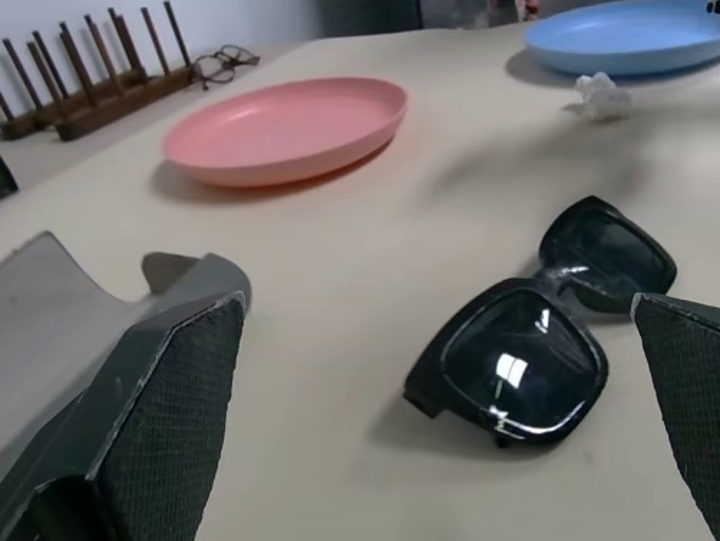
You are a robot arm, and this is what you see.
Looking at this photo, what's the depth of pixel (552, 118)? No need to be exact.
about 41 cm
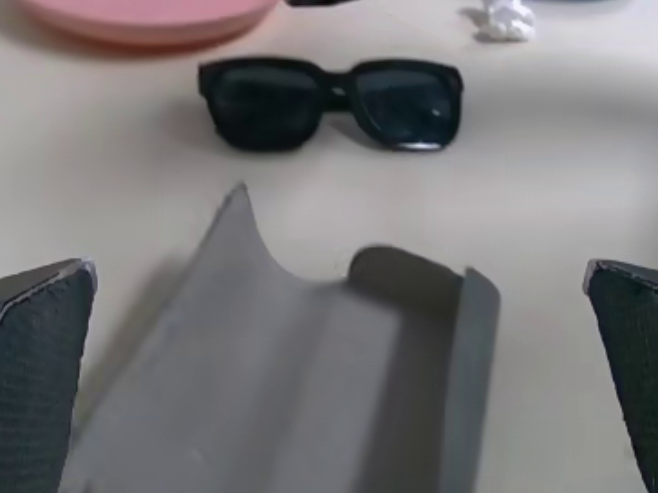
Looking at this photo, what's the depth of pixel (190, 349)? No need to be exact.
about 26 cm
